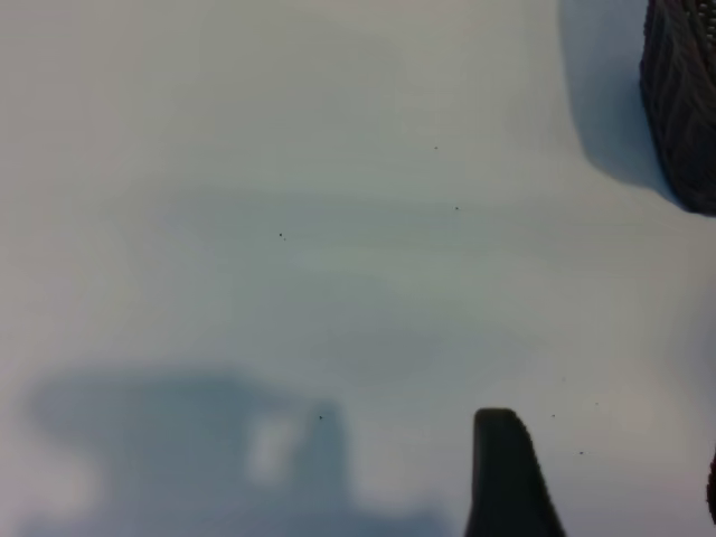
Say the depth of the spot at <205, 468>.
23.9 cm
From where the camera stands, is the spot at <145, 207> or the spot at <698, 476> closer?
the spot at <698, 476>
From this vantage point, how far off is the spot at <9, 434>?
23.9 cm
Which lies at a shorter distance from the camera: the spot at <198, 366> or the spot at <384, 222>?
the spot at <198, 366>
